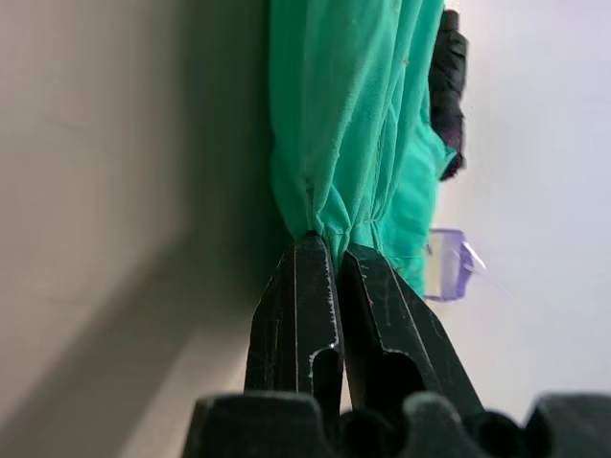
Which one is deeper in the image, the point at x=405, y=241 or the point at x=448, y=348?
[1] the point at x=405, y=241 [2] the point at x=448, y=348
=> 1
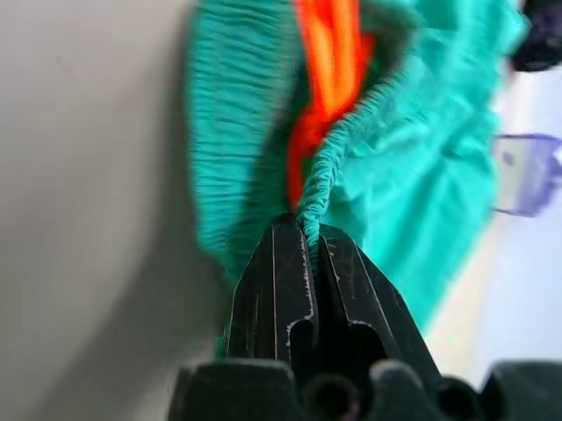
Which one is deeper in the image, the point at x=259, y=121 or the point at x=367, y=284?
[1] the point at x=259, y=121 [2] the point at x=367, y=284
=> 1
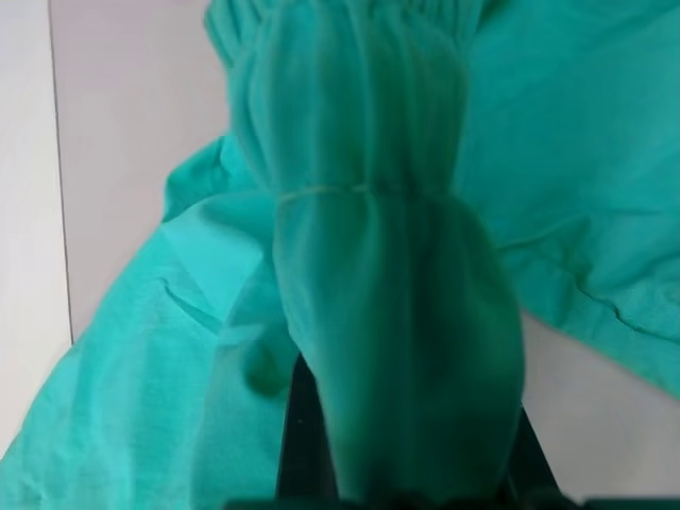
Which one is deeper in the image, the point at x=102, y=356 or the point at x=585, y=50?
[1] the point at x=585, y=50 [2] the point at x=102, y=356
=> 2
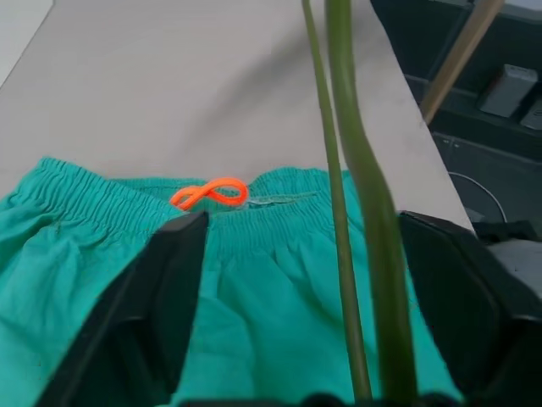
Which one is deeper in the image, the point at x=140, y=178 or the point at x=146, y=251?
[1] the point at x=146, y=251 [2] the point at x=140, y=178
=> 2
